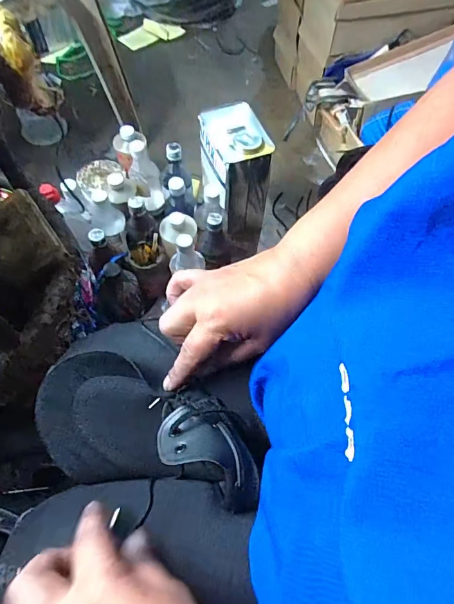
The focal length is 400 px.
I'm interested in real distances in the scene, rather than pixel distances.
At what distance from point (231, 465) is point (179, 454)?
3.8 centimetres

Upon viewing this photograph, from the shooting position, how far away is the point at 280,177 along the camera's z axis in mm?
1043

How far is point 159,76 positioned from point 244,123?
0.548 meters

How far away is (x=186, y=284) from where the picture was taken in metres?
0.342

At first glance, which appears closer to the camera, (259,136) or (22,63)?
(22,63)

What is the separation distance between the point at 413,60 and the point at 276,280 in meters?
0.975

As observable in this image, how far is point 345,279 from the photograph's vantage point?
0.263m

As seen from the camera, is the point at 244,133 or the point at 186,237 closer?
the point at 186,237

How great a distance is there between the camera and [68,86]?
119.8cm

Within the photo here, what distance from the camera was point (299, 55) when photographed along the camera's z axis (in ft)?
3.811

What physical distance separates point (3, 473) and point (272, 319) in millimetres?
542

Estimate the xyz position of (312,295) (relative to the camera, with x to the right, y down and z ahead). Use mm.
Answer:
(65, -5, 300)

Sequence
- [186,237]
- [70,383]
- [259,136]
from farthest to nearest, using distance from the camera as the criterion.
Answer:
1. [259,136]
2. [186,237]
3. [70,383]

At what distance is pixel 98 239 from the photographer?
0.717 metres

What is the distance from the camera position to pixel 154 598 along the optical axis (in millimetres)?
203

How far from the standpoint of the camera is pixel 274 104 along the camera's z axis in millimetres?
1181

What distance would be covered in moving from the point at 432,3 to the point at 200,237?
2.516 feet

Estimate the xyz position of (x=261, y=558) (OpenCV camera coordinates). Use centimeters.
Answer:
(2.2, 16.5, 24.6)

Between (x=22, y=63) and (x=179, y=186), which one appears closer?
(x=22, y=63)

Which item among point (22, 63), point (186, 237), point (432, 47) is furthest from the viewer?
point (432, 47)

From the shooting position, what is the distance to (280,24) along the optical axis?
1.194 metres

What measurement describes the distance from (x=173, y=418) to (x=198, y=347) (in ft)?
0.203

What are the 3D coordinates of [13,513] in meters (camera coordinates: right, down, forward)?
(-0.292, 0.290, 0.537)
